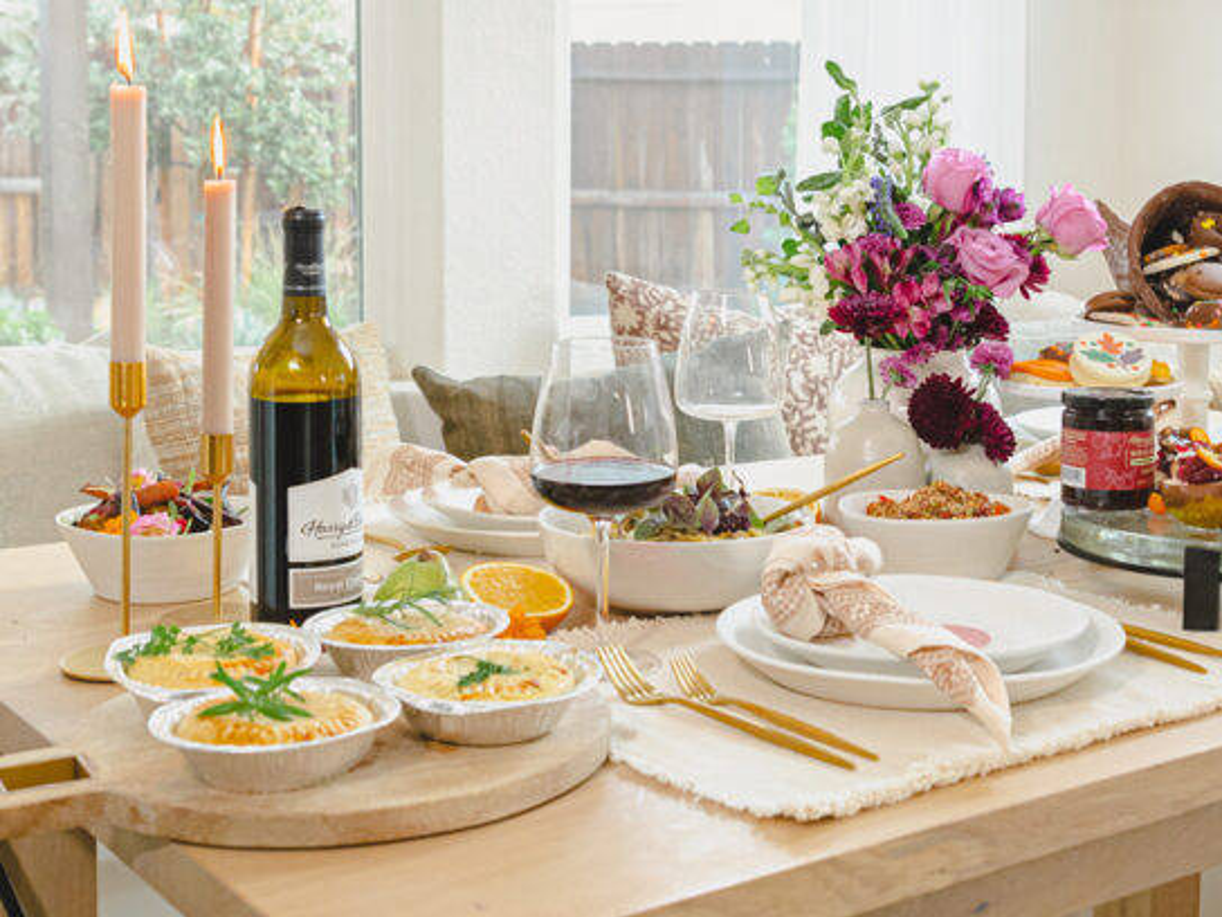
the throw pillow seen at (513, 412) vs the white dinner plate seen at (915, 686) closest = the white dinner plate
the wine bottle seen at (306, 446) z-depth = 6.1 ft
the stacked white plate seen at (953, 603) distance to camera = 6.4 ft
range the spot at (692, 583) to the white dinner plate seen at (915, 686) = 1.0 ft
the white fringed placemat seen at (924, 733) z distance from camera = 5.6 ft
